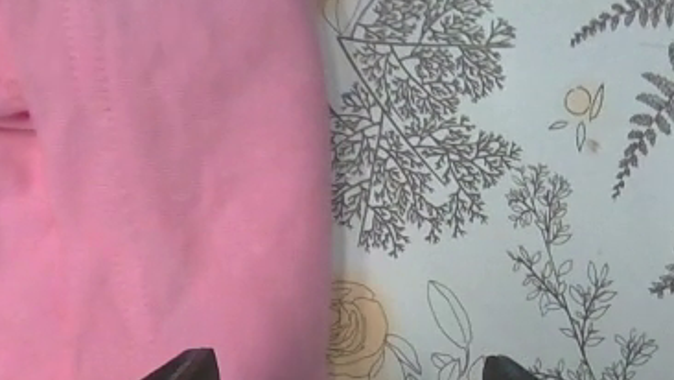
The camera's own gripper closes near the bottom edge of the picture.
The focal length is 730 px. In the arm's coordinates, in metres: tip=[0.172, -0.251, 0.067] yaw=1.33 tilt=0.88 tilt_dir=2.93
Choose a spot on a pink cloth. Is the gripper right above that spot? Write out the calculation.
Pink cloth: at (56, 161)
Where the gripper would land: (354, 348)
Offset right in the image ≈ -0.074 m
Offset up in the image ≈ 0.048 m
Image right, in the arm's axes = (cos(yaw), sin(yaw)) = (cos(1.33), sin(1.33)) = (0.238, 0.971)
Image up, in the arm's axes = (-sin(yaw), cos(yaw)) = (-0.971, 0.238)
Move = offset right · image right + offset up · image up = -0.074 · (0.238, 0.971) + 0.048 · (-0.971, 0.238) = (-0.064, -0.060) m
Target = tip + move = (0.172, -0.251) + (-0.064, -0.060) = (0.108, -0.311) m
Length of the move = √((-0.064)² + (-0.060)²) = 0.088 m
Lined up (within 0.02 m)? 0.088 ≥ 0.02, so no
